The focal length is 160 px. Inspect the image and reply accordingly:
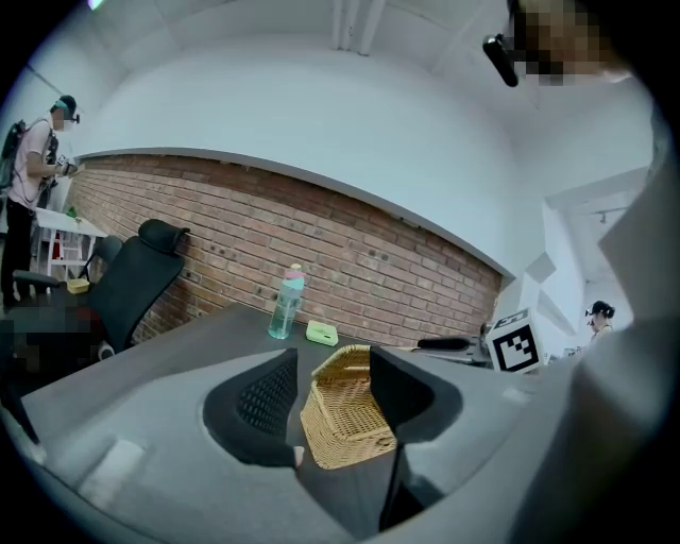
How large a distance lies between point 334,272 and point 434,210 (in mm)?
595

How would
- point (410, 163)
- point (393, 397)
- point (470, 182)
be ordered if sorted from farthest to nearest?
point (470, 182) → point (410, 163) → point (393, 397)

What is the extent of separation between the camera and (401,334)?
2.724 feet

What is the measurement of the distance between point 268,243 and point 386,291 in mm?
645

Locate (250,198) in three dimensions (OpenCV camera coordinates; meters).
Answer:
(-0.448, -0.371, 0.724)

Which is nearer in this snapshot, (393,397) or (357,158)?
(393,397)

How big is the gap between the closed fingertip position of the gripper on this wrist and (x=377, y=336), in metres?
0.793

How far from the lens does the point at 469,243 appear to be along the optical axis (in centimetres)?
74.7

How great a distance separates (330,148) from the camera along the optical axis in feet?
2.100

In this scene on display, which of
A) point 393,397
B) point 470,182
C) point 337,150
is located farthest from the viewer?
point 470,182

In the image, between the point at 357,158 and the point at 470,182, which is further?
the point at 470,182

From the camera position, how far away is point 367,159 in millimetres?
663

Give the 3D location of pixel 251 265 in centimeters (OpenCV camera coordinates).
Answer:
(-42.1, -2.6, 72.9)

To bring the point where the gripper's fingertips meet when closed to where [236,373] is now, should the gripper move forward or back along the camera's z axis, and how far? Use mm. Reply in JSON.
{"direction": "back", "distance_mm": 54}

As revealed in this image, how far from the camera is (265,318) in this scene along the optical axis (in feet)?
2.187

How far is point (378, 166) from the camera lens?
671mm

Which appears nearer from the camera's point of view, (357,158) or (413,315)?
(357,158)

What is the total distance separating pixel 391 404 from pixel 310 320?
0.709 m

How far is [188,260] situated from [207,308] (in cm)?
28.0

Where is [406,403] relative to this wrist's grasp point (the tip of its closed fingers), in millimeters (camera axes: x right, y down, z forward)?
(25, 10, -50)

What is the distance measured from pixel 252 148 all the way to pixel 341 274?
0.753 m

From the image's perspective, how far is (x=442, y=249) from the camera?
34.05 inches

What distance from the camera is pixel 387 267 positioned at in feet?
2.684

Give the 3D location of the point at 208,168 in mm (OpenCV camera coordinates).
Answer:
(-742, -590, 683)

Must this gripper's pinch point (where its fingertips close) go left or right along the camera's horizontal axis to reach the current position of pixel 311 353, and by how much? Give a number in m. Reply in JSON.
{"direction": "left", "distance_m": 0.096}

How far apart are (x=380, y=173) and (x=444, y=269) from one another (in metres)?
0.662

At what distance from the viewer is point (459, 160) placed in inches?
29.27
